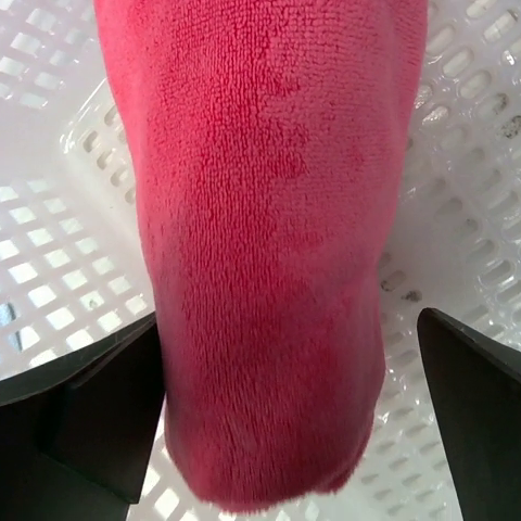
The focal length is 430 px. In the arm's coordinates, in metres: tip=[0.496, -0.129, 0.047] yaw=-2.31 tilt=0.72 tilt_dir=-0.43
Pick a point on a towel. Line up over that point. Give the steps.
Towel: pixel (264, 109)
Spot straight below the gripper: (296, 318)
Error right in the image ≈ 0.006 m (as if seen from straight overhead; perspective puts the point's pixel left of the landing spot)
Error up in the image ≈ 0.062 m
Image right, in the arm's axes = (cos(yaw), sin(yaw)) = (cos(-2.31), sin(-2.31)) = (-0.674, -0.739)
Image up, in the arm's axes = (-sin(yaw), cos(yaw)) = (0.739, -0.674)
Move = error right · image right + error up · image up = 0.006 · (-0.674, -0.739) + 0.062 · (0.739, -0.674) = (0.042, -0.046) m
Target = tip + move = (0.496, -0.129) + (0.042, -0.046) = (0.538, -0.175) m
Length of the move = √(0.042² + (-0.046)²) = 0.062 m
Lined up before moving (within 0.02 m)? 0.062 ≥ 0.02, so no
